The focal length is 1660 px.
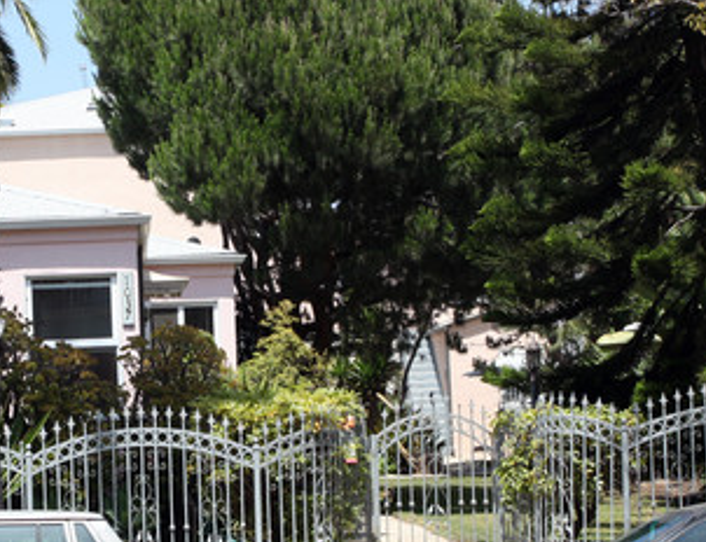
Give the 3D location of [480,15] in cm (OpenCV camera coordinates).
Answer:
(227, -458, 2999)

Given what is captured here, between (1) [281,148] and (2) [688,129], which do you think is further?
(1) [281,148]

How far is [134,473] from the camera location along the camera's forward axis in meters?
16.2

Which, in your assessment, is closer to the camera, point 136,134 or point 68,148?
point 136,134

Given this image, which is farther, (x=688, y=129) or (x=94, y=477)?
(x=688, y=129)

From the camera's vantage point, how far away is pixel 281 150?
94.6 ft

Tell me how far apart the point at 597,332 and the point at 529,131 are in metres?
3.30

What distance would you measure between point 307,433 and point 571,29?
7389 mm

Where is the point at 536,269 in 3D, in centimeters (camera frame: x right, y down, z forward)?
(230, -2, 2123)

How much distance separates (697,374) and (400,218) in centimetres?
1208

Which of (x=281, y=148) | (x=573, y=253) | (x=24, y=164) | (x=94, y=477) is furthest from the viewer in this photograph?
(x=24, y=164)

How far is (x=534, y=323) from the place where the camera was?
21.7 m

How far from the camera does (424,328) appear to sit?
32.9 m

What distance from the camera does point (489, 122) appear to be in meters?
27.4

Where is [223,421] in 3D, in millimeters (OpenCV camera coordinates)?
(-1255, 1460, 16085)

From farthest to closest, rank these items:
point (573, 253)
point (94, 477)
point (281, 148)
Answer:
point (281, 148), point (573, 253), point (94, 477)

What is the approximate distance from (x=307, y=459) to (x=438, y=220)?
47.5ft

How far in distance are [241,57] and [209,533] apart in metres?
14.6

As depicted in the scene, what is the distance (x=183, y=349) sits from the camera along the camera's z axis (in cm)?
1768

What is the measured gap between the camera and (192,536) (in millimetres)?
16046

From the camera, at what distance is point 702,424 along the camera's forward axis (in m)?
16.5

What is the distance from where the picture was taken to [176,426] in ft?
56.0

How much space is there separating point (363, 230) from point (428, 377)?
19.9 meters
